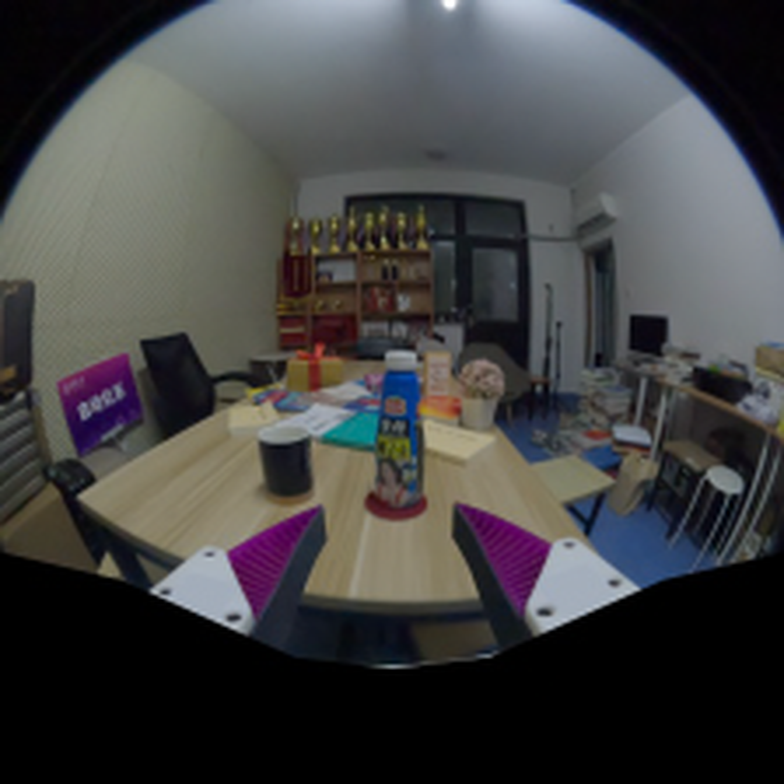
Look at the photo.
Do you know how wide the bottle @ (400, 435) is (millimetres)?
Roughly 54 millimetres.
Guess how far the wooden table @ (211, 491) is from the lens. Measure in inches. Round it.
Roughly 16 inches.
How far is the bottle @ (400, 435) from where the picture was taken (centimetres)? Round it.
Roughly 39 centimetres.
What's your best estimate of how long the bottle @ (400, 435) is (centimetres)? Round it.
Roughly 22 centimetres.
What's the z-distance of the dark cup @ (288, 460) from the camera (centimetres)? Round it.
Roughly 40 centimetres.
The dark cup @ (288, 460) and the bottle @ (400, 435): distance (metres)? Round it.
Roughly 0.16 metres.
